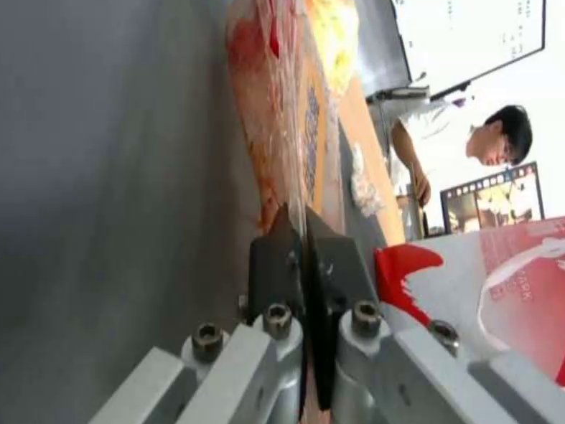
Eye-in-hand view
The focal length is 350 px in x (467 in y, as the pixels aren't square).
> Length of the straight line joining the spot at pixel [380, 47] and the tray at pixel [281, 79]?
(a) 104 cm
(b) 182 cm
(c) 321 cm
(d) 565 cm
(c) 321 cm
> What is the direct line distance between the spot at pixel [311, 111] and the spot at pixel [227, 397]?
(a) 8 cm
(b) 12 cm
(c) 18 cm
(b) 12 cm
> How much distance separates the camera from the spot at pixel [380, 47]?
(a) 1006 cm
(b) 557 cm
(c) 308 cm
(c) 308 cm
